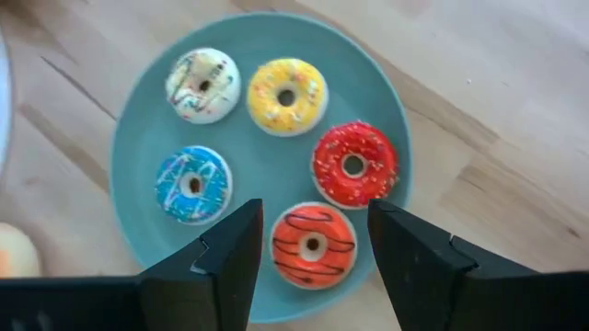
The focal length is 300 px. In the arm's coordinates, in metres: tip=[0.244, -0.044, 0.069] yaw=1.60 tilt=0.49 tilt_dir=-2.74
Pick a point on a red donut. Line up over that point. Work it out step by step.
Red donut: pixel (354, 165)
Where the gripper would land: (332, 206)
Gap right in the picture ≈ 0.013 m
Gap up in the picture ≈ 0.024 m
Picture right, in the arm's axes = (cos(yaw), sin(yaw)) = (cos(1.60), sin(1.60)) = (-0.029, 1.000)
Picture up, in the arm's axes = (-sin(yaw), cos(yaw)) = (-1.000, -0.029)
Move = gap right * picture right + gap up * picture up = 0.013 * (-0.029, 1.000) + 0.024 * (-1.000, -0.029) = (-0.024, 0.012) m
Goal = tip + move = (0.244, -0.044) + (-0.024, 0.012) = (0.220, -0.032) m
Distance to move = sqrt((-0.024)^2 + 0.012^2) = 0.027 m
Lined up before the move (within 0.02 m)? 0.027 >= 0.02, so no
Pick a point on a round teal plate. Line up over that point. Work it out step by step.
Round teal plate: pixel (138, 229)
Where the gripper would land: (332, 206)
Gap right in the picture ≈ -0.125 m
Gap up in the picture ≈ -0.016 m
Picture right, in the arm's axes = (cos(yaw), sin(yaw)) = (cos(1.60), sin(1.60)) = (-0.029, 1.000)
Picture up, in the arm's axes = (-sin(yaw), cos(yaw)) = (-1.000, -0.029)
Move = gap right * picture right + gap up * picture up = -0.125 * (-0.029, 1.000) + (-0.016) * (-1.000, -0.029) = (0.020, -0.125) m
Goal = tip + move = (0.244, -0.044) + (0.020, -0.125) = (0.264, -0.169) m
Distance to move = sqrt(0.020^2 + (-0.125)^2) = 0.127 m
Lined up before the move (within 0.02 m)? 0.127 >= 0.02, so no
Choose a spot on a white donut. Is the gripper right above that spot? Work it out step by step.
White donut: pixel (203, 85)
Where the gripper would land: (332, 206)
Gap right in the picture ≈ -0.079 m
Gap up in the picture ≈ 0.075 m
Picture right, in the arm's axes = (cos(yaw), sin(yaw)) = (cos(1.60), sin(1.60)) = (-0.029, 1.000)
Picture up, in the arm's axes = (-sin(yaw), cos(yaw)) = (-1.000, -0.029)
Move = gap right * picture right + gap up * picture up = -0.079 * (-0.029, 1.000) + 0.075 * (-1.000, -0.029) = (-0.073, -0.081) m
Goal = tip + move = (0.244, -0.044) + (-0.073, -0.081) = (0.171, -0.125) m
Distance to move = sqrt((-0.073)^2 + (-0.081)^2) = 0.109 m
Lined up (within 0.02 m)? 0.109 >= 0.02, so no
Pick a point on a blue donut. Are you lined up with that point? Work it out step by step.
Blue donut: pixel (192, 184)
Where the gripper would land: (332, 206)
Gap right in the picture ≈ -0.086 m
Gap up in the picture ≈ 0.013 m
Picture right, in the arm's axes = (cos(yaw), sin(yaw)) = (cos(1.60), sin(1.60)) = (-0.029, 1.000)
Picture up, in the arm's axes = (-sin(yaw), cos(yaw)) = (-1.000, -0.029)
Move = gap right * picture right + gap up * picture up = -0.086 * (-0.029, 1.000) + 0.013 * (-1.000, -0.029) = (-0.011, -0.086) m
Goal = tip + move = (0.244, -0.044) + (-0.011, -0.086) = (0.233, -0.130) m
Distance to move = sqrt((-0.011)^2 + (-0.086)^2) = 0.087 m
Lined up (within 0.02 m)? 0.087 >= 0.02, so no
